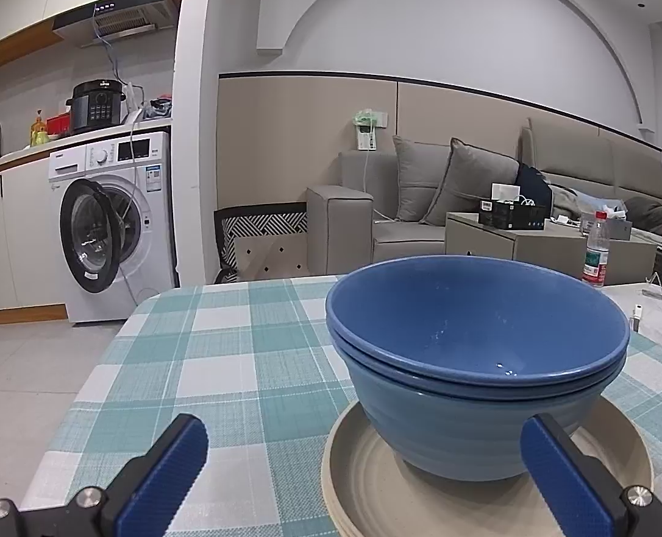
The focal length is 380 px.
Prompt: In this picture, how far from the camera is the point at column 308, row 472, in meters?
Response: About 0.22 m.

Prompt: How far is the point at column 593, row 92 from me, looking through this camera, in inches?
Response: Looks like 89 in.

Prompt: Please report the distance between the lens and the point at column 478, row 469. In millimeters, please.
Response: Close to 146 mm.

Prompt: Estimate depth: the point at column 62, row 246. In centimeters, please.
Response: 136 cm or so.

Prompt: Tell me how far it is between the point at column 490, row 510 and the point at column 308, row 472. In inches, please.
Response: Somewhere around 5 in.

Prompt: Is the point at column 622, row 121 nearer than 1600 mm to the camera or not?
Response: no

